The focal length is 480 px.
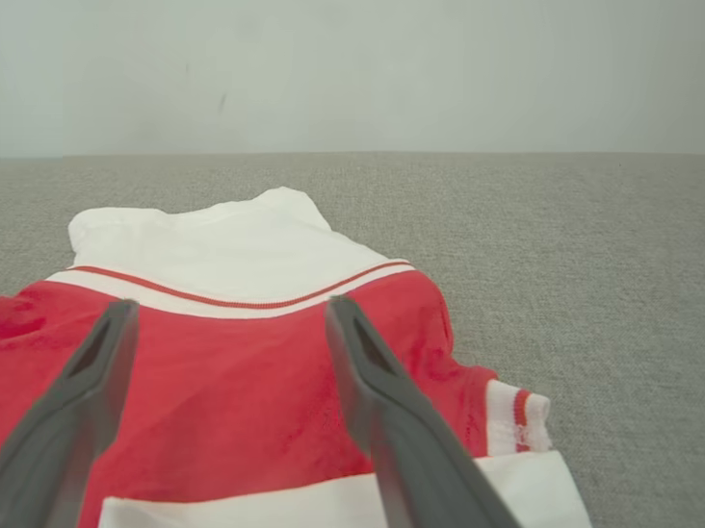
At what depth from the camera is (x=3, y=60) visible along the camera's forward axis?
1.482 feet

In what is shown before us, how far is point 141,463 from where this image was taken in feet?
0.426

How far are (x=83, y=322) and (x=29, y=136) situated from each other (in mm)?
455

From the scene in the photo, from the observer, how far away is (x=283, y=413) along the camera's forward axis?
5.78 inches

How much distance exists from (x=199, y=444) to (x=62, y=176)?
0.898 ft

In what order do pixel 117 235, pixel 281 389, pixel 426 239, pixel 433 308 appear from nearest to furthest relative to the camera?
pixel 281 389
pixel 433 308
pixel 117 235
pixel 426 239

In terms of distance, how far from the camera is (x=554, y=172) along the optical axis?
348 millimetres

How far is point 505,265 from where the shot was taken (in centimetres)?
23.9

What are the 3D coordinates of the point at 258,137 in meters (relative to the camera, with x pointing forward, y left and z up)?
(0.511, 0.100, 0.137)

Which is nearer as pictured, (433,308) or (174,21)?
(433,308)

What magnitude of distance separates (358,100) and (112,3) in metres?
0.260

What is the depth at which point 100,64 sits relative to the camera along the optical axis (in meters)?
0.464

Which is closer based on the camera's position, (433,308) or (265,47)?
(433,308)

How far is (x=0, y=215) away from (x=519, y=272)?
0.966 ft

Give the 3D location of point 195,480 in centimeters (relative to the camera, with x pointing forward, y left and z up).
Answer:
(13.0, 4.5, -6.4)

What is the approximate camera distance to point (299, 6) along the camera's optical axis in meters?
0.452

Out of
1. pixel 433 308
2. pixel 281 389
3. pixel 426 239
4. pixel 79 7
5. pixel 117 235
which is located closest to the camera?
pixel 281 389

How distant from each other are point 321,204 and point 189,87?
289mm

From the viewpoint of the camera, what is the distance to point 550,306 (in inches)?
8.55

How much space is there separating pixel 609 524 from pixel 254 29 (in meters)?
0.466

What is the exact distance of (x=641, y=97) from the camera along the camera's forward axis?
508mm

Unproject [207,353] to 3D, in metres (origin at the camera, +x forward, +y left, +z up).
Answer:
(0.165, 0.052, -0.033)

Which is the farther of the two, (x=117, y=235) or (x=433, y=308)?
(x=117, y=235)
